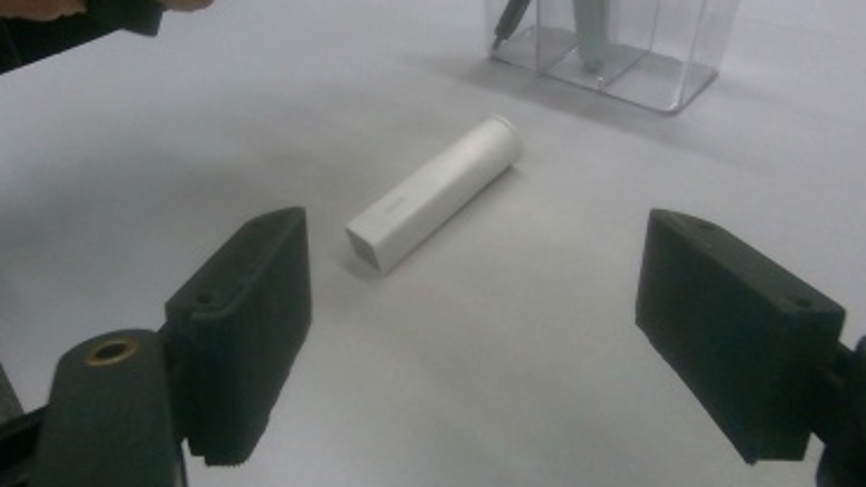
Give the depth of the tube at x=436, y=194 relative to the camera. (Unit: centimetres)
21

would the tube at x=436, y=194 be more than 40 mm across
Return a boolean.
False

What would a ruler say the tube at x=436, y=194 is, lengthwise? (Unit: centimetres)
9

